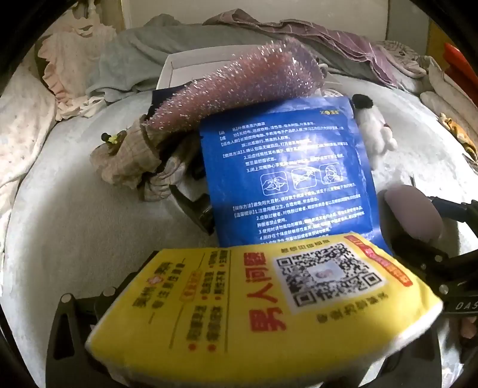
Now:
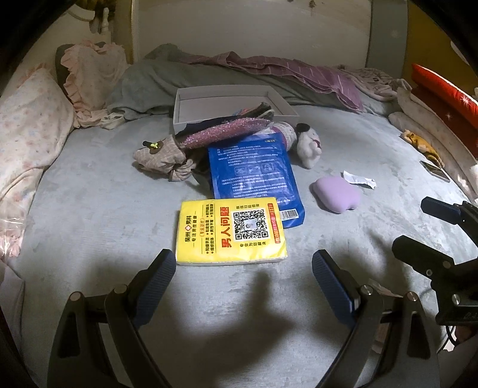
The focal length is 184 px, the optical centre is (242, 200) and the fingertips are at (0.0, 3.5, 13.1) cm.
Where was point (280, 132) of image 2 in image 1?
[344, 99]
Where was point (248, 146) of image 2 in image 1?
[288, 123]
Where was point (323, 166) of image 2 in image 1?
[389, 165]
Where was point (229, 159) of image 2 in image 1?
[248, 155]
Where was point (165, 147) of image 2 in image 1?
[125, 143]
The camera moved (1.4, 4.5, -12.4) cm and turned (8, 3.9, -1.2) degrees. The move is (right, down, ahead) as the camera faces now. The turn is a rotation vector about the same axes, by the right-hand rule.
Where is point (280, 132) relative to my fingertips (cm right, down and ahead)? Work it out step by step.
In image 1: (344, 99)
Lens distortion: too large to triangulate
Estimated depth ≈ 23.6 cm
Right of the camera ≈ 5.2 cm
Down from the camera ≈ -9.2 cm
From the fingertips = (right, down, depth) - fingertips = (5.2, -9.2, 23.6) - (0.0, 3.5, 13.1) = (5.2, -12.7, 10.5) cm
Between the fingers? no
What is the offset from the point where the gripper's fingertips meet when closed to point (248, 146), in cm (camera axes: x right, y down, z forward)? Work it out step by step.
In image 1: (288, 123)
Lens distortion: too large to triangulate
Estimated depth ≈ 22.5 cm
Right of the camera ≈ 0.6 cm
Down from the camera ≈ -6.8 cm
From the fingertips = (right, down, depth) - fingertips = (0.6, -6.8, 22.5) - (0.0, 3.5, 13.1) = (0.6, -10.3, 9.4) cm
Between the fingers? no
